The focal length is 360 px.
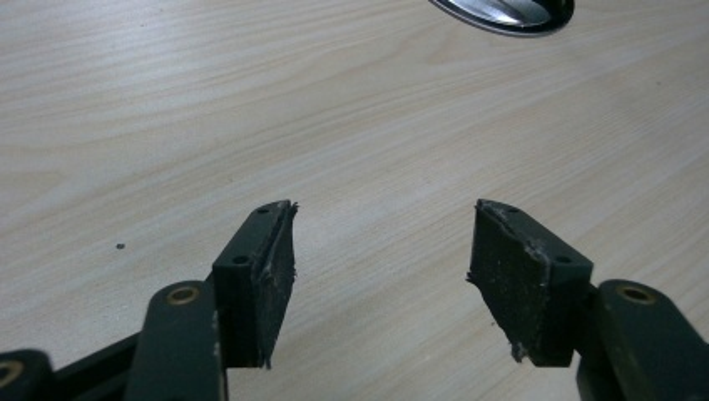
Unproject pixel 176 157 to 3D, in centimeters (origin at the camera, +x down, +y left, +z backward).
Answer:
(-2.0, 8.1, -16.5)

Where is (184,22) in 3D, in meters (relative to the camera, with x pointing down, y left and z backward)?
(-0.102, 0.097, -0.205)

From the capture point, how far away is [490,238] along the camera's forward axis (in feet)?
0.306

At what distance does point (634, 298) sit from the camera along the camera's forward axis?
6.8cm

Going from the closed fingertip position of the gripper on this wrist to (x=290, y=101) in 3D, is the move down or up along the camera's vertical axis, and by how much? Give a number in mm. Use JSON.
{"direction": "up", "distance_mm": 61}

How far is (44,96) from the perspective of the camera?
16.7 centimetres

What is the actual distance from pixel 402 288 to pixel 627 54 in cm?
27.3

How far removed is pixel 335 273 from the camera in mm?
155

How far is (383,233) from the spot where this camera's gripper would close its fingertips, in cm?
5.5

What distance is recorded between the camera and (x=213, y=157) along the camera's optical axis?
6.65 inches

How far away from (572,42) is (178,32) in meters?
0.274

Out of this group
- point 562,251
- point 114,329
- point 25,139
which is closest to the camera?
point 562,251

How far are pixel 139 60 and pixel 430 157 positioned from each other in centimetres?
16.0

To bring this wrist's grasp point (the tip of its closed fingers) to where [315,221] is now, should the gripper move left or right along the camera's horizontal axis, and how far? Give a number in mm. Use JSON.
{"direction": "left", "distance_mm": 27}

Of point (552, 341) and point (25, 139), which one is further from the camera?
point (25, 139)

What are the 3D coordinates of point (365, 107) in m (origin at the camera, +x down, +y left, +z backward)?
(-0.052, -0.006, -0.202)

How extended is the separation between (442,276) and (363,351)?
0.049m

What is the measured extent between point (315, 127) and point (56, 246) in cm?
12.0

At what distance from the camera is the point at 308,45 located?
215mm

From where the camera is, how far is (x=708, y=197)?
222mm

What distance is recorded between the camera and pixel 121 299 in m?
0.134

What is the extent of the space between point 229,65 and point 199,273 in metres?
0.115

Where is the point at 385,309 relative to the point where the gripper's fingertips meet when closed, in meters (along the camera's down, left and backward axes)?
(0.038, -0.003, -0.038)

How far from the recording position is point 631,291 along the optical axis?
0.224 feet

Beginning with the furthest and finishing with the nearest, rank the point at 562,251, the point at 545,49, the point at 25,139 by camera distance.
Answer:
the point at 545,49, the point at 25,139, the point at 562,251

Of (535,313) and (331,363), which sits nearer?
(535,313)

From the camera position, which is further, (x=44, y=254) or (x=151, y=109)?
(x=151, y=109)
